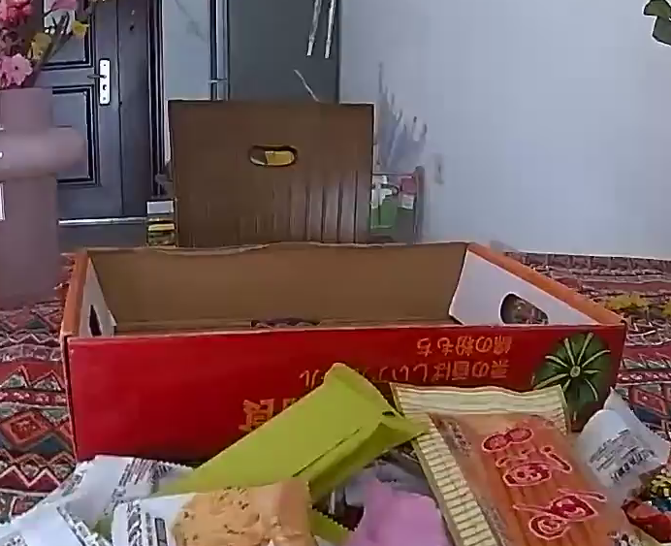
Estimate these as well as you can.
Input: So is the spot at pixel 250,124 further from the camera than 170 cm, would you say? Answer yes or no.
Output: No.
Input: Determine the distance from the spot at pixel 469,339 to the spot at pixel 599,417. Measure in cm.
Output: It's about 8.2 cm.
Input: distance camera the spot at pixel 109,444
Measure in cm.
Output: It's 34.4 cm away.
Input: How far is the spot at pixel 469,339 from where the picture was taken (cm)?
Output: 38.4 cm.
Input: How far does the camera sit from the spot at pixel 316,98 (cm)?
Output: 324.9 cm.
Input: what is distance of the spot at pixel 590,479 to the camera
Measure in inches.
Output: Estimated at 11.1 in.
